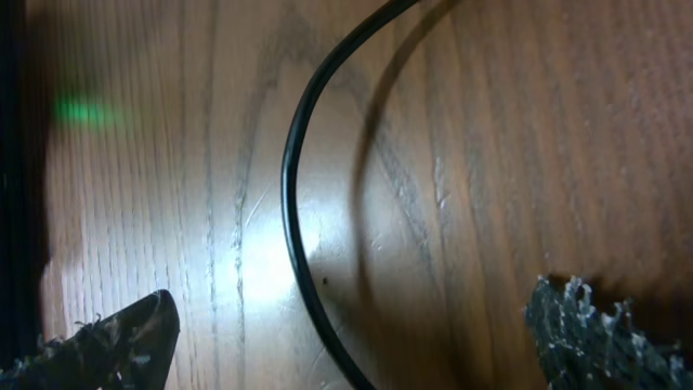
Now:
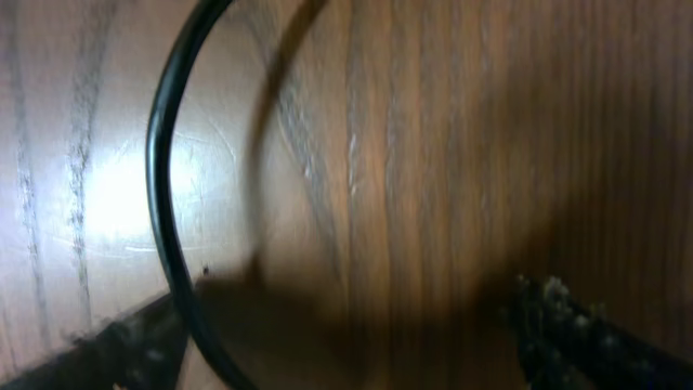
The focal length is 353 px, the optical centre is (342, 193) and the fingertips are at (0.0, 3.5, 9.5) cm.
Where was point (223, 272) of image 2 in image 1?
[338, 282]
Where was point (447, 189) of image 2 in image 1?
[531, 196]
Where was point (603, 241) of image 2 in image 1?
out of view
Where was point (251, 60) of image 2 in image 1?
[353, 113]
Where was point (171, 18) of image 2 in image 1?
[298, 95]
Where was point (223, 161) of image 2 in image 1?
[335, 192]
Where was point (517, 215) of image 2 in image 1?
[613, 215]
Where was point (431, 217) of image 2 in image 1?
[518, 223]
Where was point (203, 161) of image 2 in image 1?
[321, 193]
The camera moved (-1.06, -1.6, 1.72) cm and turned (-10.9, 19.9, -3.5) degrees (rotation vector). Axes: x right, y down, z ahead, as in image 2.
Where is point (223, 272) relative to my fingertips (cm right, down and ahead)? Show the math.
Same point in image 1: (338, 282)
Lens distortion: small
Without the rotation = (338, 282) rotated by (10.9, -19.9, 3.5) degrees = (208, 212)
Shift in y = 212 - 272 = -60 px
Pixels from centre = 212 - 193 = 19 px
Depth = (focal length · move down - pixels from centre · move ahead) / shift = (353 · (-1.6) - 19 · 1.72) / (-60) = (-564.8 - 32.68) / (-60) = -597.48 / (-60) = 10.0 cm
Right of the camera = (x - centre x) · depth / focal length = (223 - 342) · 10.0 / 353 = -3.4 cm
Down from the camera = (y - centre y) · depth / focal length = (272 - 193) · 10.0 / 353 = 2.2 cm
Offset = (right, down, depth) - fingertips = (-3.4, 2.2, 10.0) - (0.0, 3.5, 9.5) = (-3.4, -1.3, 0.5) cm
Between the fingers? maybe
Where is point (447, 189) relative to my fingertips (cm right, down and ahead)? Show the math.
Same point in image 1: (531, 196)
Lens distortion: small
Without the rotation = (531, 196) rotated by (10.9, -19.9, 3.5) degrees = (396, 138)
Shift in x = 396 - 447 = -51 px
Pixels from centre = 396 - 342 = 54 px
Depth = (focal length · move right - pixels from centre · move ahead) / shift = (353 · (-1.06) - 54 · 1.72) / (-51) = (-374.18 - 92.88) / (-51) = -467.06 / (-51) = 9.2 cm
Right of the camera = (x - centre x) · depth / focal length = (447 - 342) · 9.2 / 353 = 2.7 cm
Down from the camera = (y - centre y) · depth / focal length = (189 - 193) · 9.2 / 353 = -0.1 cm
Offset = (right, down, depth) - fingertips = (2.7, -0.1, 9.2) - (0.0, 3.5, 9.5) = (2.7, -3.6, -0.3) cm
Between the fingers? no
